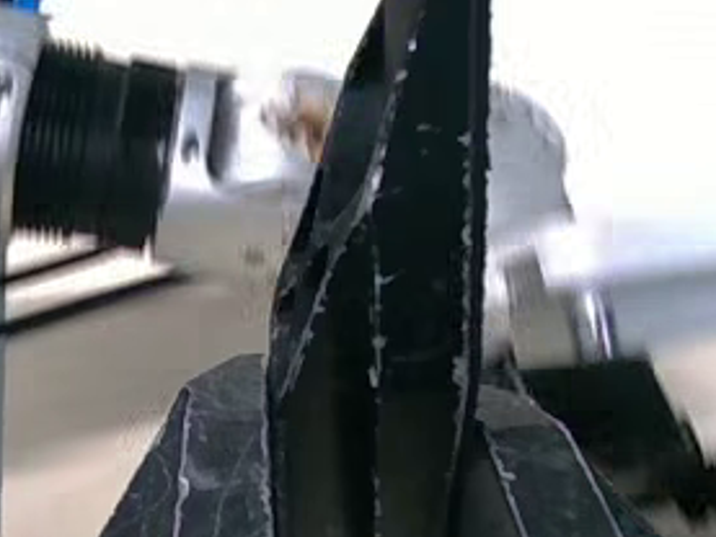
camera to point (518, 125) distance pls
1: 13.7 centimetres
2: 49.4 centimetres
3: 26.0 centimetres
3
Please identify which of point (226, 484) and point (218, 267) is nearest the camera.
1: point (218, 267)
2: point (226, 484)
2
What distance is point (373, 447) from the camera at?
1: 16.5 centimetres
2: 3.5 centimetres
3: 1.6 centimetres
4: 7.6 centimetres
4
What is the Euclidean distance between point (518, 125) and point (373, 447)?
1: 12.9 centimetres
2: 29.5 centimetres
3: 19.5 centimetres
3
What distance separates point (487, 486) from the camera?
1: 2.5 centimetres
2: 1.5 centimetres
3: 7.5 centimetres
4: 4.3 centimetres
3
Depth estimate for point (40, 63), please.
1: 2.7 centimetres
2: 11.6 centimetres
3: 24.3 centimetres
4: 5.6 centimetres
3
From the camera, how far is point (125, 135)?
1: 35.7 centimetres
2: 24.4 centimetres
2
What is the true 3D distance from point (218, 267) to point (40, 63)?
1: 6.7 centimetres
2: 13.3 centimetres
1
